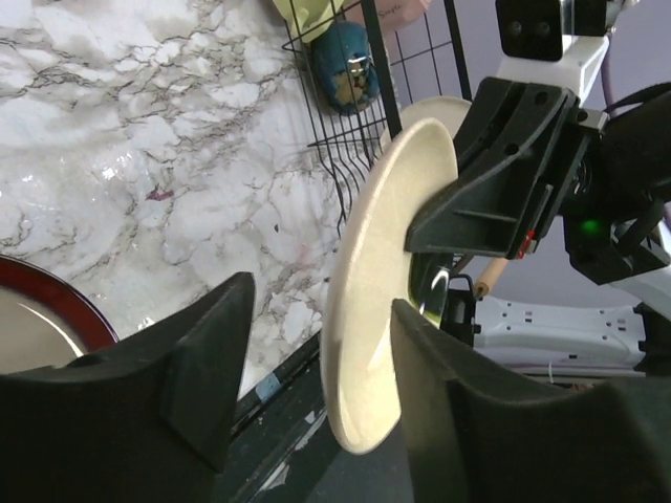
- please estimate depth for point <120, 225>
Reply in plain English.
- About 12.6 inches from the camera.
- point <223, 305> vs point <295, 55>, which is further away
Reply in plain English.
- Point <295, 55> is further.
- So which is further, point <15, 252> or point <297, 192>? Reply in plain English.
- Looks like point <297, 192>.
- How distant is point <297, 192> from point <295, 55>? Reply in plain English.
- Best guess: 7.2 inches.
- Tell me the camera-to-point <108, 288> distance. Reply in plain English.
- 12.2 inches or so.
